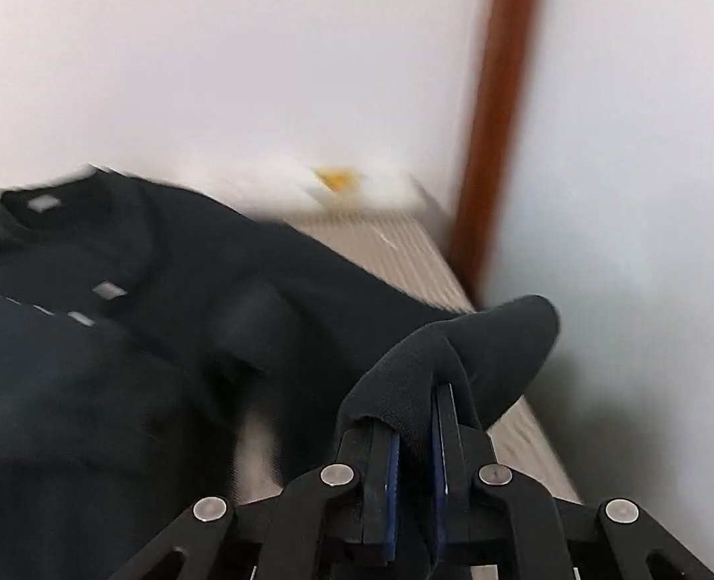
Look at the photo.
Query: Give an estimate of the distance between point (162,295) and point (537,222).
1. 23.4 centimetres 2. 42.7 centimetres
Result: 2. 42.7 centimetres
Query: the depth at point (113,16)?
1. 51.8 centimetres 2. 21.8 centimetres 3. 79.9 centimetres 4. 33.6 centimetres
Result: 4. 33.6 centimetres
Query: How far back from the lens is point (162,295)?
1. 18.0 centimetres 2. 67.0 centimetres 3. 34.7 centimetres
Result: 3. 34.7 centimetres
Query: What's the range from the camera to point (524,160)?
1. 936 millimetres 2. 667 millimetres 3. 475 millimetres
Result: 3. 475 millimetres
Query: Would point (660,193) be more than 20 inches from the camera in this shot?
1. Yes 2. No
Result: 2. No
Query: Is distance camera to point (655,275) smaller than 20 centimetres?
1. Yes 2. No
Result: 2. No
